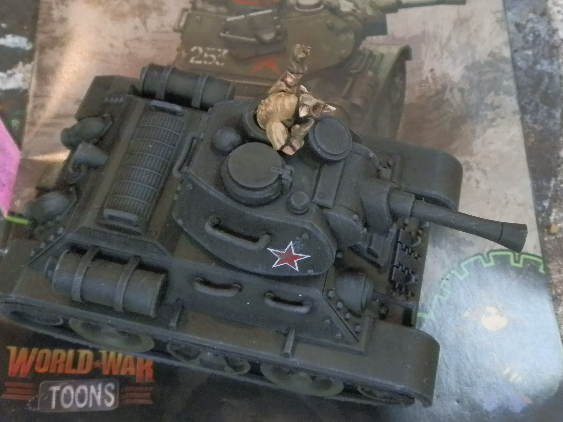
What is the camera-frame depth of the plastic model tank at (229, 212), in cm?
16.3
